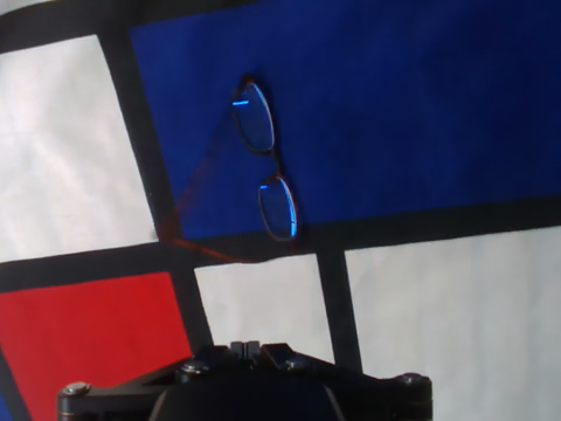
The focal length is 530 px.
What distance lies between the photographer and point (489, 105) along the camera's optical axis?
1.156 ft

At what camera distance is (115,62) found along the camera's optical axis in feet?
1.17

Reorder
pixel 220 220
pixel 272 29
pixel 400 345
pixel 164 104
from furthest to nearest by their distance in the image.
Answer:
1. pixel 400 345
2. pixel 220 220
3. pixel 164 104
4. pixel 272 29

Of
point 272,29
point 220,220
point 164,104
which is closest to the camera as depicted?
point 272,29

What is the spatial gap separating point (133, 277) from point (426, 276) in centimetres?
22.7

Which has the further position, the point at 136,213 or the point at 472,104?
the point at 136,213

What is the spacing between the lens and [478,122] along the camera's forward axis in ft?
1.17

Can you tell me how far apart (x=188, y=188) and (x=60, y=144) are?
0.325 feet

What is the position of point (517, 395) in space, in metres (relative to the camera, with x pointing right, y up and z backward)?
(0.189, -0.148, -0.437)

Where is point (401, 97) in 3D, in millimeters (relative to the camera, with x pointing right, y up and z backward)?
(80, 75, -354)

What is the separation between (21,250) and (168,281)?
0.398ft

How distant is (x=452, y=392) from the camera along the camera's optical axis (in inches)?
17.33

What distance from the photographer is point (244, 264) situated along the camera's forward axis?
0.41 meters

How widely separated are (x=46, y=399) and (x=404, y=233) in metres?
0.35

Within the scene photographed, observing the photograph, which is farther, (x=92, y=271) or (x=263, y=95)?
(x=92, y=271)

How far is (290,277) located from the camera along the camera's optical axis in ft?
1.34

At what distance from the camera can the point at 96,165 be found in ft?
1.26

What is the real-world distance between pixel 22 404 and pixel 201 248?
242 mm

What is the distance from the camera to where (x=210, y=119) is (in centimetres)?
36.7

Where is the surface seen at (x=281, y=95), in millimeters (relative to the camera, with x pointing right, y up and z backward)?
(0, 78, -358)

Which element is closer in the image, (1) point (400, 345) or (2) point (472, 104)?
(2) point (472, 104)

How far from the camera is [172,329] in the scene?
1.430 ft

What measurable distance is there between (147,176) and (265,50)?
0.410ft
